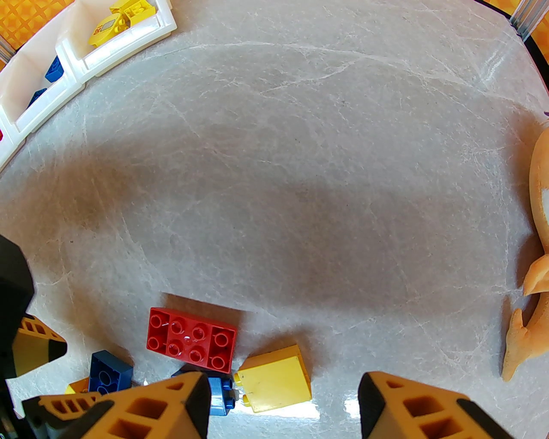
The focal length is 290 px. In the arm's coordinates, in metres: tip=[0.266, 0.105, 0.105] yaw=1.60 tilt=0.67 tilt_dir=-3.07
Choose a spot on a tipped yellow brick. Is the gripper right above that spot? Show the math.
Tipped yellow brick: pixel (275, 379)
Spot straight below the gripper: (286, 334)
Gap right in the image ~ -0.007 m
Gap up in the image ~ -0.025 m
Image right, in the arm's axes = (cos(yaw), sin(yaw)) = (cos(1.60), sin(1.60)) = (-0.029, 1.000)
Image up, in the arm's axes = (-sin(yaw), cos(yaw)) = (-1.000, -0.029)
Move = gap right * image right + gap up * image up = -0.007 * (-0.029, 1.000) + (-0.025) * (-1.000, -0.029) = (0.025, -0.006) m
Goal = tip + move = (0.266, 0.105) + (0.025, -0.006) = (0.291, 0.099) m
Distance to move = sqrt(0.025**2 + (-0.006)**2) = 0.026 m
Lined up (within 0.02 m)? 0.026 >= 0.02, so no
